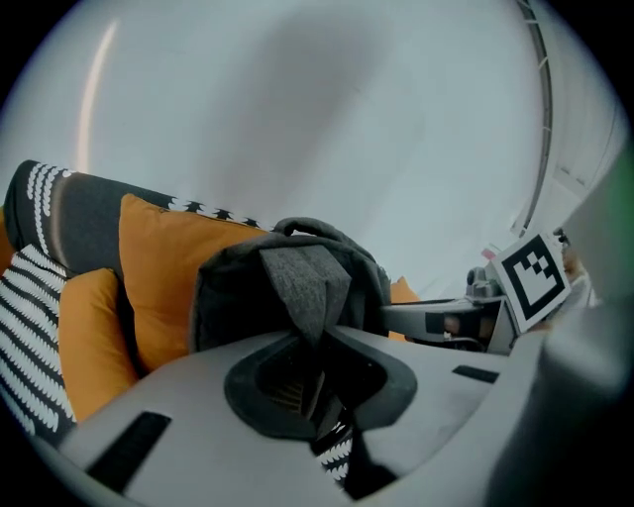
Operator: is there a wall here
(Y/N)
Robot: Y.
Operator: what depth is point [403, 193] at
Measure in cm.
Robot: 40.9 centimeters.
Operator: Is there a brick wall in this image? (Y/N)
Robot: N.
